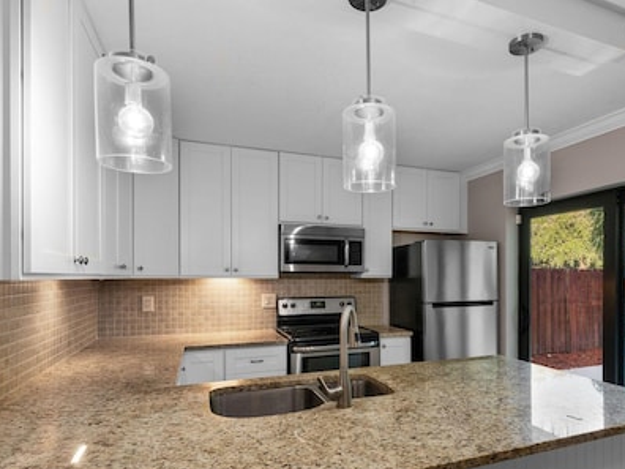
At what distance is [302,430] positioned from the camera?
1213mm

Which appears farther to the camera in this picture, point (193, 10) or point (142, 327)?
point (142, 327)

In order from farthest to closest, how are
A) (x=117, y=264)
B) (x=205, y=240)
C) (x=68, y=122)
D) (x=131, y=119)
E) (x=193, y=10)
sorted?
1. (x=205, y=240)
2. (x=117, y=264)
3. (x=193, y=10)
4. (x=68, y=122)
5. (x=131, y=119)

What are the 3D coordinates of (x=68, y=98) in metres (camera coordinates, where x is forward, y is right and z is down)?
(1.52, -0.77, -0.43)

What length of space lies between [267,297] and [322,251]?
0.67 metres

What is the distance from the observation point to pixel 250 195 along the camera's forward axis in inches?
140

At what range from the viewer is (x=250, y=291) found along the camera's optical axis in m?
3.76

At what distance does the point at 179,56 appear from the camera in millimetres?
2177

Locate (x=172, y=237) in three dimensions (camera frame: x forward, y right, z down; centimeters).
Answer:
(338, -103, 4)

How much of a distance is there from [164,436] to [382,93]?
6.66 ft

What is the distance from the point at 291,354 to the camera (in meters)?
3.18

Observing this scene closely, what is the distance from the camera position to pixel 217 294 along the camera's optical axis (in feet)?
12.1

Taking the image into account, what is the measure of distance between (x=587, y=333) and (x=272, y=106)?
279 cm

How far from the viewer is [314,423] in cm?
126

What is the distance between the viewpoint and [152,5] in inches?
70.4

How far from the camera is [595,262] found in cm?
287

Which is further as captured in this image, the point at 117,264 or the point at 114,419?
the point at 117,264

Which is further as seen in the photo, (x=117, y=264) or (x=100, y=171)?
(x=117, y=264)

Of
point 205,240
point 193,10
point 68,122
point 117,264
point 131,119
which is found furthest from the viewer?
point 205,240

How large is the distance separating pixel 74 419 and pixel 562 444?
148 cm

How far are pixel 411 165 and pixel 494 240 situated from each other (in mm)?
1042

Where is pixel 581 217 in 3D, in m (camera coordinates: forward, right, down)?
(3.03, 2.07, -0.13)

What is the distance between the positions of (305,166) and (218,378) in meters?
1.83
